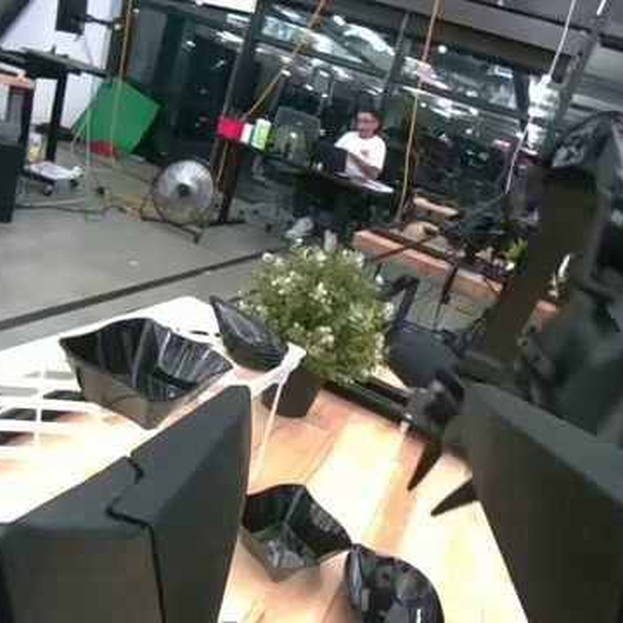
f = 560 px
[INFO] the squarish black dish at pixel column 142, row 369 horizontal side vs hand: left
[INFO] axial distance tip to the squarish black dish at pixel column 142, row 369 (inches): 10.0
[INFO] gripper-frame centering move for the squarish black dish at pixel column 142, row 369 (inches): 5.0 to the left; 4.3 down
